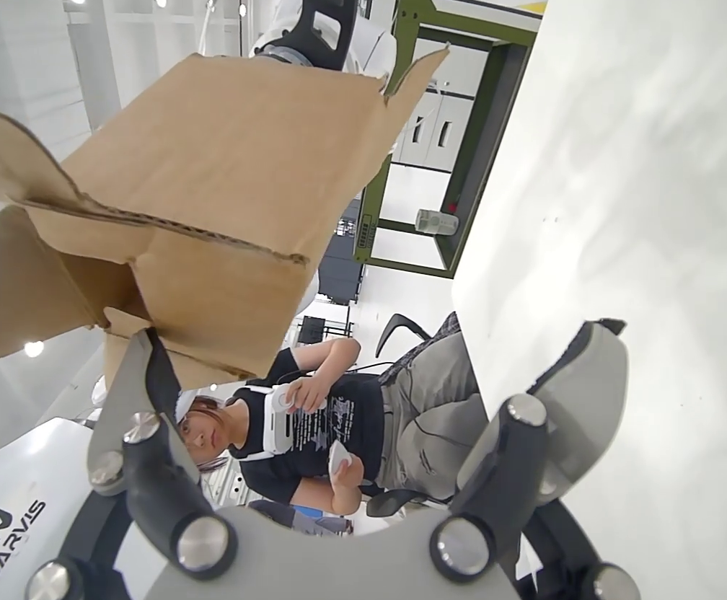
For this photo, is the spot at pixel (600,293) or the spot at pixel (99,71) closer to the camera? The spot at pixel (600,293).
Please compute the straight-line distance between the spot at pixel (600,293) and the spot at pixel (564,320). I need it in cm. Approx. 5.2 centimeters.
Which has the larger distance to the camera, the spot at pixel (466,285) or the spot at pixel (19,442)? The spot at pixel (466,285).
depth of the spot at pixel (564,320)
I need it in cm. Approx. 33.9 centimeters.
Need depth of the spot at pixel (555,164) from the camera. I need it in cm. Approx. 37.9 centimeters.
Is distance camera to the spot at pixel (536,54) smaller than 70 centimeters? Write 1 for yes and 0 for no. 1
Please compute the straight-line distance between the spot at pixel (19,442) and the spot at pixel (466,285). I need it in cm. Approx. 67.9 centimeters.
